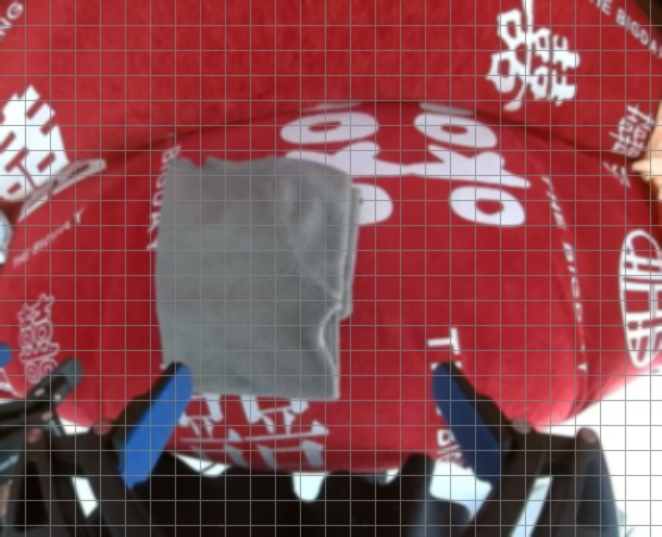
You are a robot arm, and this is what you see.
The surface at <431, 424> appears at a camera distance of 28.9 centimetres.
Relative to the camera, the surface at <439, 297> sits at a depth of 32.4 centimetres.
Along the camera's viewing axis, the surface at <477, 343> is 31.0 centimetres out.
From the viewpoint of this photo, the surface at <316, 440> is 29.1 centimetres away.
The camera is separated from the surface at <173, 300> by 29.8 centimetres.
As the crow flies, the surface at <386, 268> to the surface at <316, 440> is 21.8 centimetres.
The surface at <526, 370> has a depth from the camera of 30.0 centimetres.
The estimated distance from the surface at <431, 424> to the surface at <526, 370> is 15.1 centimetres.
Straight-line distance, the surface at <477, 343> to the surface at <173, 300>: 36.9 centimetres.
